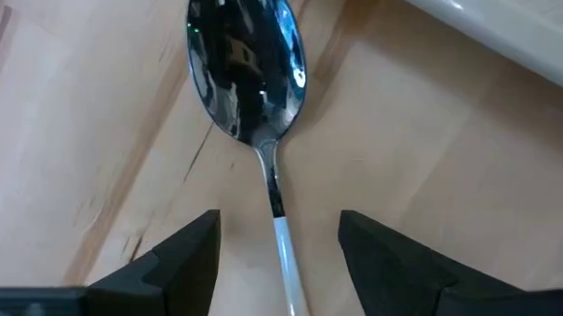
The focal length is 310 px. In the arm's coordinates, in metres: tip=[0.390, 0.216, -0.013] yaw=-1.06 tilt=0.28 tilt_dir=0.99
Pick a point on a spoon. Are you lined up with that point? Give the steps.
Spoon: pixel (239, 60)
Going straight down, the gripper lands at: (286, 224)
Error right in the image ~ -0.011 m
Error up in the image ~ 0.051 m
Image right, in the arm's axes = (cos(yaw), sin(yaw)) = (cos(-1.06), sin(-1.06)) = (0.489, -0.872)
Image up, in the arm's axes = (-sin(yaw), cos(yaw)) = (0.872, 0.489)
Move = error right * image right + error up * image up = -0.011 * (0.489, -0.872) + 0.051 * (0.872, 0.489) = (0.039, 0.035) m
Target = tip + move = (0.390, 0.216) + (0.039, 0.035) = (0.429, 0.251) m
Distance to move = sqrt(0.039**2 + 0.035**2) = 0.052 m
Lined up (within 0.02 m)? 0.052 >= 0.02, so no
